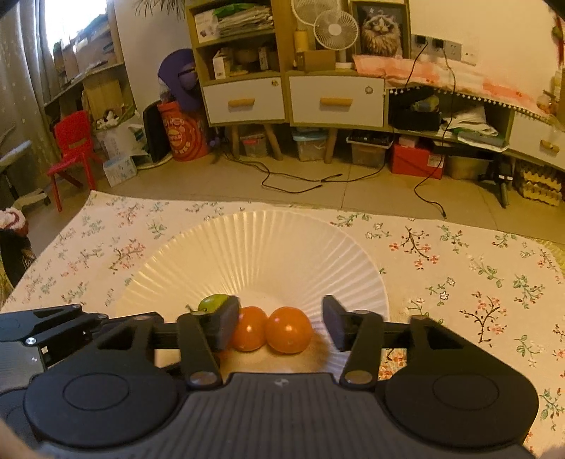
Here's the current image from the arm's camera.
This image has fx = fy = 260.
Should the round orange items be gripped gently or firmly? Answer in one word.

Gently

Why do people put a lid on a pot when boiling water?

A lid traps heat, so the water boils faster.

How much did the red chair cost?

The photo can't tell.

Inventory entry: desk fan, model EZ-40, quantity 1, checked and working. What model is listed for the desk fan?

EZ-40

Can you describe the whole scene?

A black gripper reaches over a pale ribbed plate holding small round produce, set on a table with a floral cover. Behind it is a cluttered room with desks, drawers, shelves, fans and storage boxes on a tiled floor.

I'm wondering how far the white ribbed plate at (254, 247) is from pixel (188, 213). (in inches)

approx 5.8 in

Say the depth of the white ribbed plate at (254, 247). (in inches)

Looks like 9.7 in.

